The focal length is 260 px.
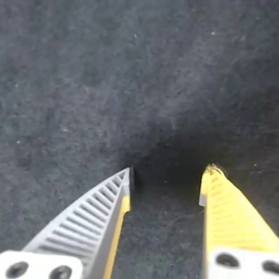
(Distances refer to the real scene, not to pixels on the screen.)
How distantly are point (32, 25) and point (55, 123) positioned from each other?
3.8cm

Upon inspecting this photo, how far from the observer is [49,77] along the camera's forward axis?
10.4 cm

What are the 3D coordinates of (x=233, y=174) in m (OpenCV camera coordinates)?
(0.042, 0.016, 0.119)

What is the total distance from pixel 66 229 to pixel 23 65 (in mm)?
63

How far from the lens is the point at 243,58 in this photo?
0.10 metres

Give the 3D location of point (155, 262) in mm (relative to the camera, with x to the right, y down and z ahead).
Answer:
(8, 65, 140)

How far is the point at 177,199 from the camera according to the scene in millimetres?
124

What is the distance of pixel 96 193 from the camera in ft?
0.34

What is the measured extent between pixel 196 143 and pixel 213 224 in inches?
1.43

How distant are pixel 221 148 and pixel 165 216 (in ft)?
0.14

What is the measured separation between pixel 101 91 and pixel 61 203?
0.06 metres

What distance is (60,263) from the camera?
0.231 feet

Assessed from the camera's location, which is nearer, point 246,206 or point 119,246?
point 246,206

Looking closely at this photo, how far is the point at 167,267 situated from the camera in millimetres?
141

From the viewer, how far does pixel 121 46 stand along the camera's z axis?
9.9 cm

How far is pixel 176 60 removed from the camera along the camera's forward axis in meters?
0.10

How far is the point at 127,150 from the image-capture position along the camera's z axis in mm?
115

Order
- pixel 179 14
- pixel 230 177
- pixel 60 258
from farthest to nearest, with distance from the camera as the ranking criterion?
1. pixel 230 177
2. pixel 179 14
3. pixel 60 258

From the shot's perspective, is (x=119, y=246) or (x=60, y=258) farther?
(x=119, y=246)

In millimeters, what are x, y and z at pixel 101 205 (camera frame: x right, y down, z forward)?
(-14, 24, 98)

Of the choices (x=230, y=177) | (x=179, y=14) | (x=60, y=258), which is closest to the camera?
(x=60, y=258)

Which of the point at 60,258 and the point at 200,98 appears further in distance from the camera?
the point at 200,98
